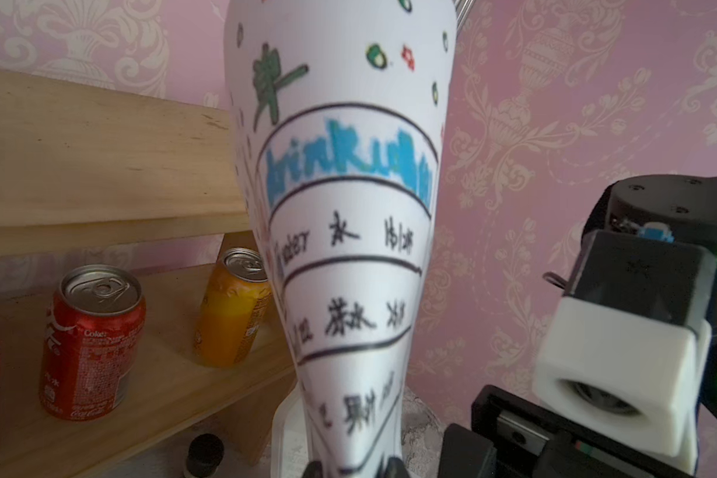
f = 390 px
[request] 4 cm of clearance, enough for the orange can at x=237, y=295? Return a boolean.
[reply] false
